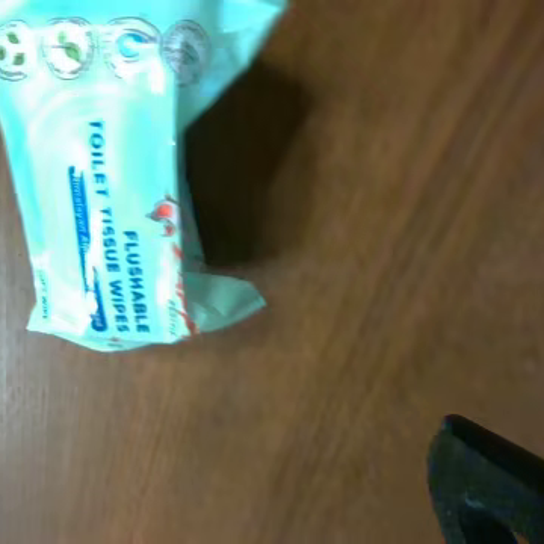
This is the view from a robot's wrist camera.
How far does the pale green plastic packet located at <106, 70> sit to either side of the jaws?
0.021 meters left
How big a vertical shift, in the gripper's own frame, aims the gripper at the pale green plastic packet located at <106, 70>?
0.065 meters up
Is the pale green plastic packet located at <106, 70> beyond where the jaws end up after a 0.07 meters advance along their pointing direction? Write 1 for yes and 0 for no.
0
